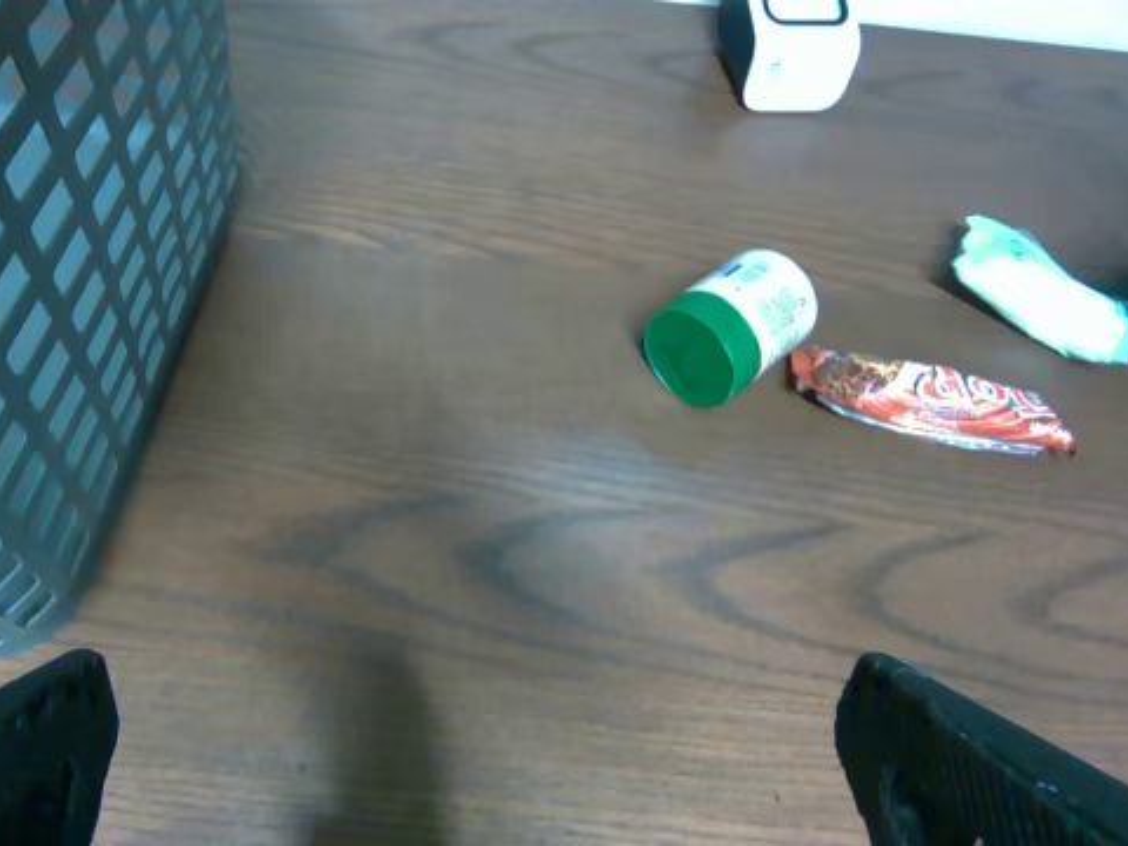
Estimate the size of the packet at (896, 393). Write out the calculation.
Real span ≈ 17.3 cm
Edges: (792, 368), (1071, 435)
Apparent span = √((1071 - 792)² + (435 - 368)²) = 287 px
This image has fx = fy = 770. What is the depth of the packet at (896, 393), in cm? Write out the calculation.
Distance from the camera = focal length · real span / apparent span = 770 · 17.3 / 287 = 46.4 cm
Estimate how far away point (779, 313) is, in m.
0.43
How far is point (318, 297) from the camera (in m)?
0.49
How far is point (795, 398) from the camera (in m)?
0.48
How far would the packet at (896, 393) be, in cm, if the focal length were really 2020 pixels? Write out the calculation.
Distance from the camera = focal length · real span / apparent span = 2020 · 17.3 / 287 = 121.8 cm
